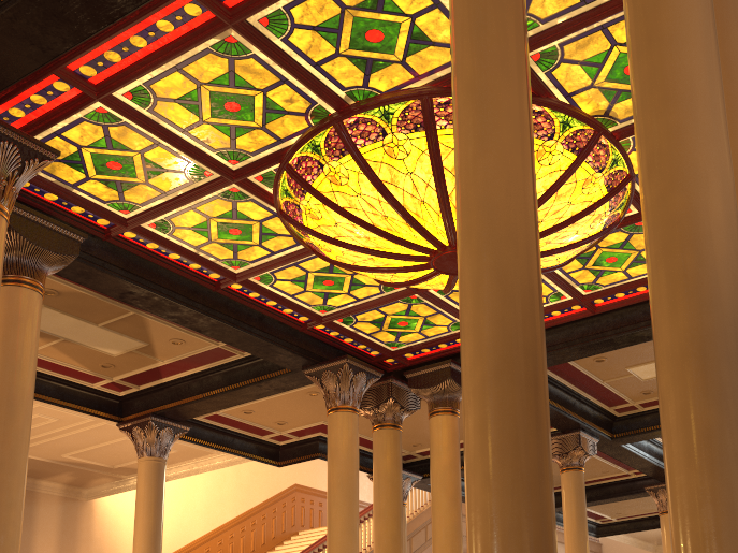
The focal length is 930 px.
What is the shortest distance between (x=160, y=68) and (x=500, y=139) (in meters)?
3.44

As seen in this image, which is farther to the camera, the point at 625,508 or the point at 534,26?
the point at 625,508

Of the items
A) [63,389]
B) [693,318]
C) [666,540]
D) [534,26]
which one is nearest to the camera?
[693,318]

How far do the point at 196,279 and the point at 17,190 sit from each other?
263 centimetres

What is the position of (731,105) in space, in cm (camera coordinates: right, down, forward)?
(164, -78, 433)

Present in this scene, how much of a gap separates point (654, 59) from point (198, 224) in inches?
220

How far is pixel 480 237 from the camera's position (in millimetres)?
3879

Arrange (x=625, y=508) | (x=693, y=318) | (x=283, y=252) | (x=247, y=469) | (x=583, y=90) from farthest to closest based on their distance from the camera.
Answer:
(x=247, y=469)
(x=625, y=508)
(x=283, y=252)
(x=583, y=90)
(x=693, y=318)

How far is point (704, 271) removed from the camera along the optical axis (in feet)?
10.6

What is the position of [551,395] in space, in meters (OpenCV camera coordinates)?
(2.42, 1.54, 12.22)

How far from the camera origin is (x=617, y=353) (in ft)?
37.2

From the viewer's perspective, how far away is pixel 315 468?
74.2ft

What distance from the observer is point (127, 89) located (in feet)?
23.0

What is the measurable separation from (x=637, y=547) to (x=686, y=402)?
2246cm

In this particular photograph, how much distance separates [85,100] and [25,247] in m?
1.41

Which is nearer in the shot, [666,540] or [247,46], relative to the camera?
[247,46]

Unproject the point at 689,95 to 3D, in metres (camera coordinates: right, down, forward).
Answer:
(1.17, -0.67, 3.54)

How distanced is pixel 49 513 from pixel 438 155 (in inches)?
493

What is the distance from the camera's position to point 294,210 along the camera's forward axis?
26.3ft

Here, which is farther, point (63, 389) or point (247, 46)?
point (63, 389)

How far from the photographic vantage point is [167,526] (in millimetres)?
18624

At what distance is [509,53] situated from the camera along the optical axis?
4.25m

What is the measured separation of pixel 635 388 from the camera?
40.9ft
